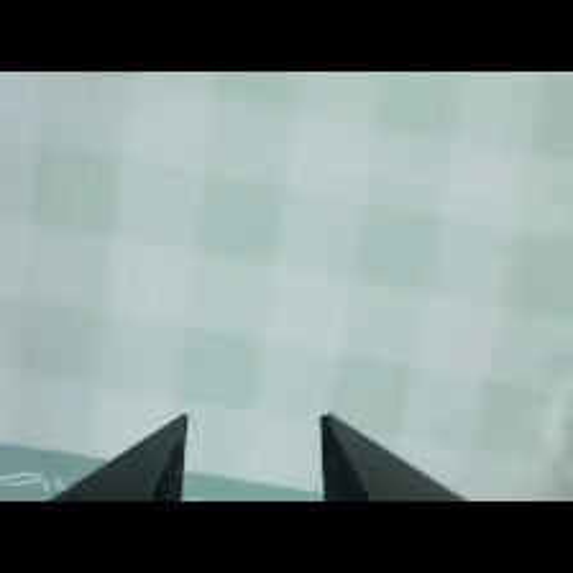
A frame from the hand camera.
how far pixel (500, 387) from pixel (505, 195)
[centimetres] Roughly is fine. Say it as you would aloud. ten centimetres
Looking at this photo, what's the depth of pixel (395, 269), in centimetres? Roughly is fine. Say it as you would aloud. thirty centimetres
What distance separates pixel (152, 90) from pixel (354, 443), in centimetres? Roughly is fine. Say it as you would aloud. twenty centimetres
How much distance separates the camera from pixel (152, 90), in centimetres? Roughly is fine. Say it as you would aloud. twenty-eight centimetres
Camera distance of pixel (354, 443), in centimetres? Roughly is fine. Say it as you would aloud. seventeen centimetres
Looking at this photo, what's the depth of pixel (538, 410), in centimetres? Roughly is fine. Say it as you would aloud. thirty-two centimetres
